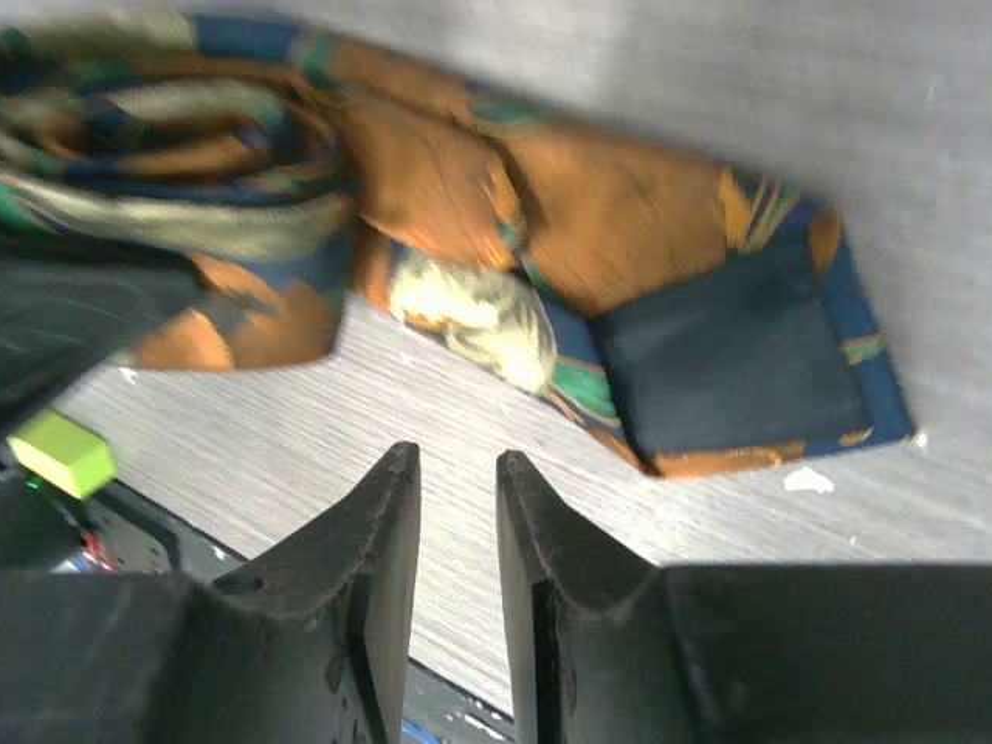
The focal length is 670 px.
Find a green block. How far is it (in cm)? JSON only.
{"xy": [55, 445], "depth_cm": 35.3}
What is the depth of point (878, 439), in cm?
14.1
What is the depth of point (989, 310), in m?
0.125
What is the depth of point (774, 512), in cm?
17.3
